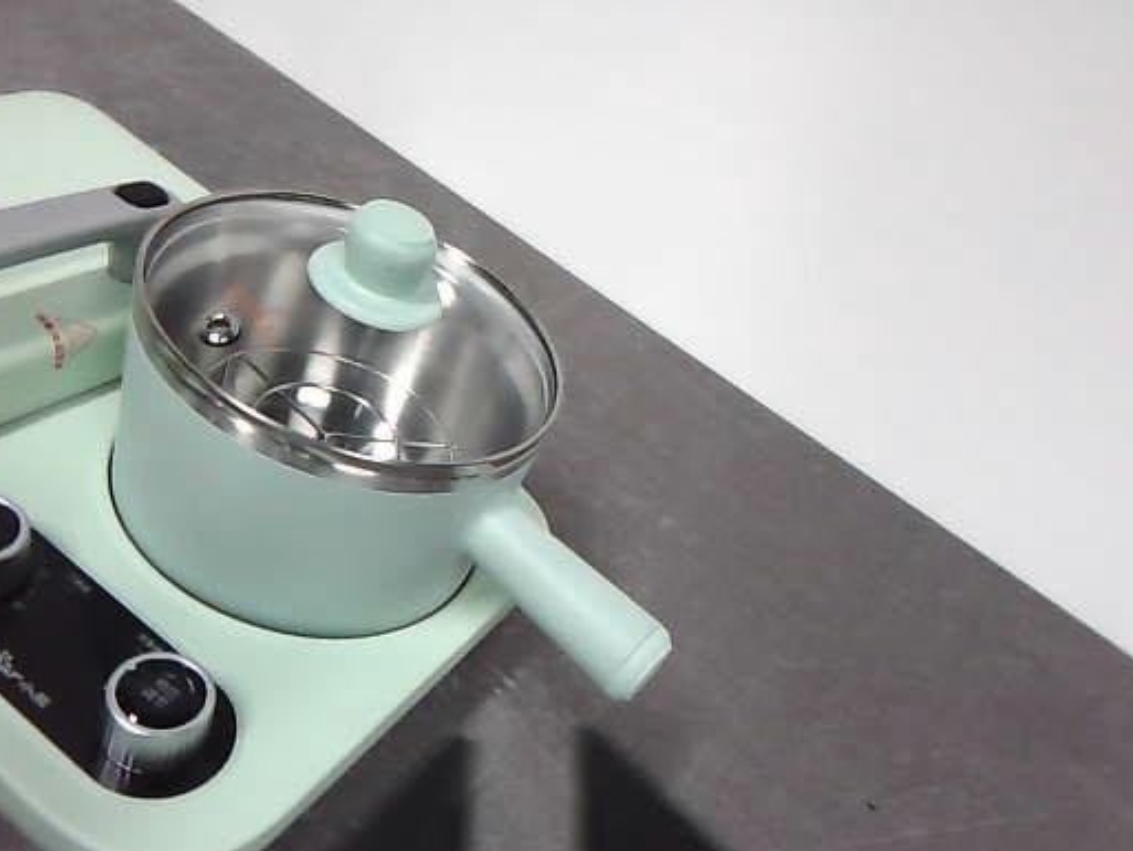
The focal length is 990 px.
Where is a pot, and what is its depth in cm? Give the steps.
Location: (339, 392)
Edge pixels: (229, 613), (312, 195)
Apparent size = √((312 - 229)² + (613 - 195)²) = 426 px
Actual size ≈ 16.8 cm
Distance = focal length · actual size / apparent size = 990 · 16.8 / 426 = 39.0 cm
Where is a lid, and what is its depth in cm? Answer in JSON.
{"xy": [350, 343], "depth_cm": 40.5}
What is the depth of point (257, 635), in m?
0.36
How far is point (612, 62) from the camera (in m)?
0.70
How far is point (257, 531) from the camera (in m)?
0.33
